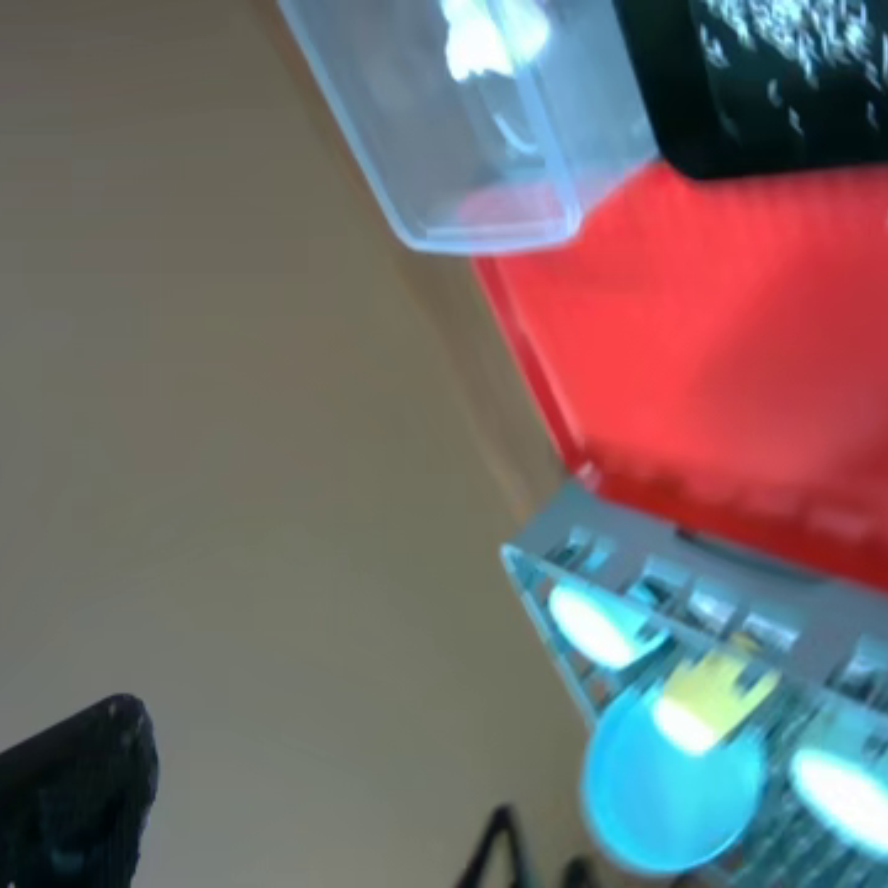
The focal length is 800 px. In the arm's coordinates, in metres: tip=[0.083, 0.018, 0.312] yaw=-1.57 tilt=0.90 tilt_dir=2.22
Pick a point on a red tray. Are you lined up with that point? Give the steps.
Red tray: pixel (756, 334)
Where the gripper would land if lowered vertically: right of the picture
Gap right in the picture ≈ -0.133 m
Gap up in the picture ≈ -0.254 m
Picture right, in the arm's axes = (cos(yaw), sin(yaw)) = (cos(-1.57), sin(-1.57)) = (0.001, -1.000)
Picture up, in the arm's axes = (-sin(yaw), cos(yaw)) = (1.000, 0.001)
Move = gap right × picture right + gap up × picture up = -0.133 × (0.001, -1.000) + (-0.254) × (1.000, 0.001) = (-0.254, 0.133) m
Goal = tip + move = (0.083, 0.018) + (-0.254, 0.133) = (-0.171, 0.151) m
Length of the move = √((-0.254)² + 0.133²) = 0.287 m
Lined up (within 0.02 m)? 0.287 ≥ 0.02, so no
